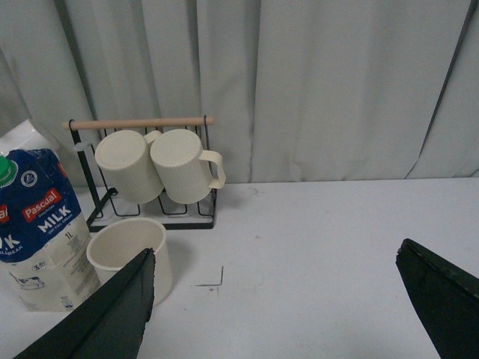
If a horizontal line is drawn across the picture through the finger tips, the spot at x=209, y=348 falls below it.
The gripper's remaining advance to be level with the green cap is 6.6 inches.
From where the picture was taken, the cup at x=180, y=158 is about 16.6 inches away.
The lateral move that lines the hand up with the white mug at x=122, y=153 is 7.0 inches left.
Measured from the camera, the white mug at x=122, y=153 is 16.7 inches away.
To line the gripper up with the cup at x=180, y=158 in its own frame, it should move 3.6 inches left and 4.4 inches down.
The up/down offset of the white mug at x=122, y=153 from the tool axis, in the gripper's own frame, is 4.2 inches down.
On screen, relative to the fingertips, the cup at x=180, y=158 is higher.
